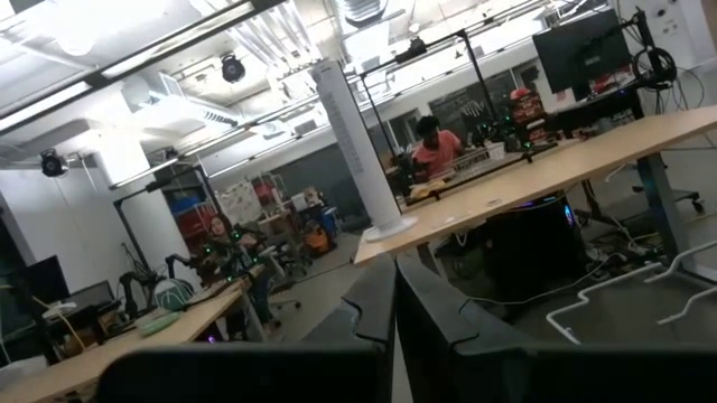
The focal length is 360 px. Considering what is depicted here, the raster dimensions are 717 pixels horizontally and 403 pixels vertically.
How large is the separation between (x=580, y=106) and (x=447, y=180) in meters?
1.072

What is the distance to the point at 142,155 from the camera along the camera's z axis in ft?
15.617

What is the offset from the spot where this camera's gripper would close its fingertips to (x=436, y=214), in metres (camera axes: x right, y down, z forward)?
(0.354, 0.027, 1.665)

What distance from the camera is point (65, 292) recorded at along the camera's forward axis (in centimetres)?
291.2

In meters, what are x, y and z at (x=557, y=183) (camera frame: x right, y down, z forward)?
(0.786, -0.088, 1.450)

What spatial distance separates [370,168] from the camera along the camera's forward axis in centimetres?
175.8

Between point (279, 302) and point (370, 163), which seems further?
point (279, 302)

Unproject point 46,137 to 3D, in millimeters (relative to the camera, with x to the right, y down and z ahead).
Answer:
(-3605, -777, 4102)

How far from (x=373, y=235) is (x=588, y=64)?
6.416ft

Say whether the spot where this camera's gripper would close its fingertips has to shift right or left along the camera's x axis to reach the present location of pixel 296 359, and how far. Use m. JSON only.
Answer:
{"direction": "left", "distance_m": 0.016}

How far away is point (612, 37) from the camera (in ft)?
7.933

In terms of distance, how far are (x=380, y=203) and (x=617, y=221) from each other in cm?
183.9

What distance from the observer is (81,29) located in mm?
2637

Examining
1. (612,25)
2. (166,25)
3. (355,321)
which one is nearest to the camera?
(355,321)

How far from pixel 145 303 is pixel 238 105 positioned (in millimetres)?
2991

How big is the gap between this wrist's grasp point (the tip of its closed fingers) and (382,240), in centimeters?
163.0

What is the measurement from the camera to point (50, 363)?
2840 millimetres

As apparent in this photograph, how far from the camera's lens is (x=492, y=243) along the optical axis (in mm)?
2018

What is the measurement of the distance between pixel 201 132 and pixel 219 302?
3.309 m

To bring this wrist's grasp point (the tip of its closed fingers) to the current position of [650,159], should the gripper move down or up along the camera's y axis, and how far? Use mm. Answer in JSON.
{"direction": "up", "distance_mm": 237}

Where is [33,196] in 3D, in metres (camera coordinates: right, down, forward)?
(-3.799, -0.099, 4.147)

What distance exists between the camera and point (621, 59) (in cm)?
243.1

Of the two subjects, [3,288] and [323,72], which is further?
[3,288]

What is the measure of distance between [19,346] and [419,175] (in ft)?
10.969

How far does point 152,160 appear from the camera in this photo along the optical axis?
485.1 centimetres

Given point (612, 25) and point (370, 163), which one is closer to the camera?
point (370, 163)

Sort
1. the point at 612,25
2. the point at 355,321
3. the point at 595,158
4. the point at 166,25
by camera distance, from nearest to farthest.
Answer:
1. the point at 355,321
2. the point at 595,158
3. the point at 612,25
4. the point at 166,25
